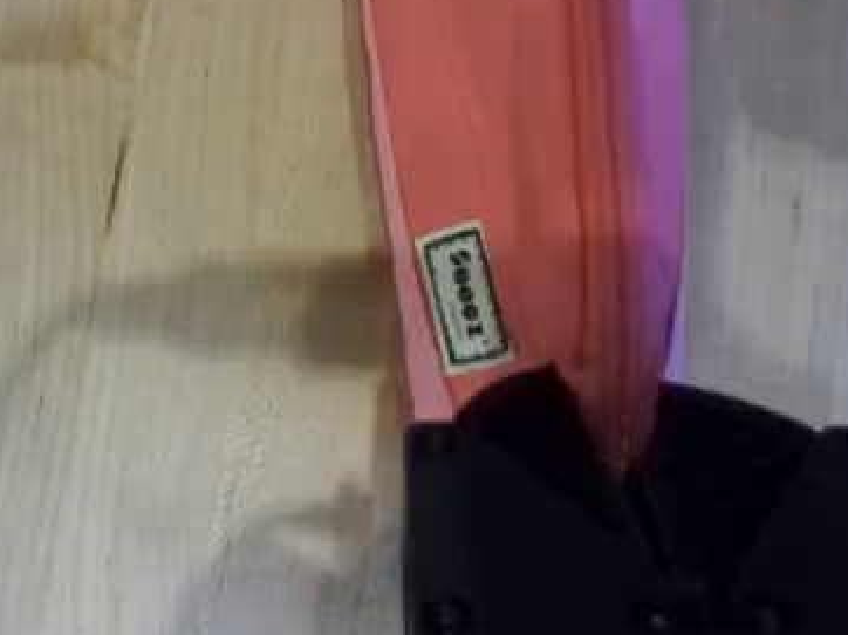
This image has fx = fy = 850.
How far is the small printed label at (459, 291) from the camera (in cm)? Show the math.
Real span ≈ 3.6 cm
Opposite edges: (444, 231), (480, 367)
Apparent span = √((480 − 444)² + (367 − 231)²) = 141 px
Distance = focal length × real span ÷ apparent span = 850 × 3.6 ÷ 141 = 21.7 cm
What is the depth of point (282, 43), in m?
0.267
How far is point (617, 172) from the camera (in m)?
0.185
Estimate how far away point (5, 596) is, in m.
0.252
